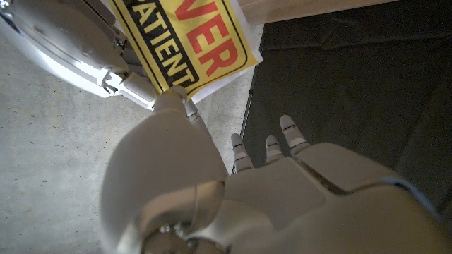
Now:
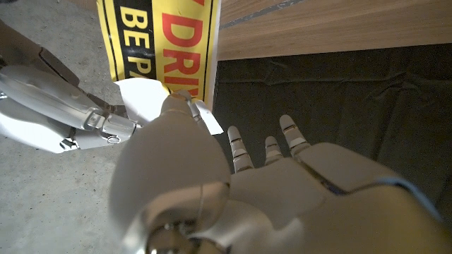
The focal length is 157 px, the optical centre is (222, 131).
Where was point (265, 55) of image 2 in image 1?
[326, 10]
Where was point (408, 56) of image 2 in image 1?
out of view
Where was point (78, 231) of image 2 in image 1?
hidden
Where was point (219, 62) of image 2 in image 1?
[265, 25]
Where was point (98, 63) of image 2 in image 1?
hidden
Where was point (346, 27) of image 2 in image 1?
out of view
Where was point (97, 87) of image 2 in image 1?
hidden
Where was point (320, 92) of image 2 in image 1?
[403, 55]
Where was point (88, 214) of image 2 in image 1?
hidden
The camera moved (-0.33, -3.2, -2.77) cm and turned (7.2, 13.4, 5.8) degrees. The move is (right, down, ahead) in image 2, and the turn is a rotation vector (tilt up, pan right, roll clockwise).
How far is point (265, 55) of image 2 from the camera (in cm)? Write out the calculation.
Same point in image 1: (326, 10)
Lens distortion: small, but non-square pixels can throw off triangulation
Estimated depth ≈ 63.8 cm
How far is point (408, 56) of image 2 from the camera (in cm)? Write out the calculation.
Same point in image 1: out of view, so can't triangulate
Estimated depth ≈ 36.4 cm
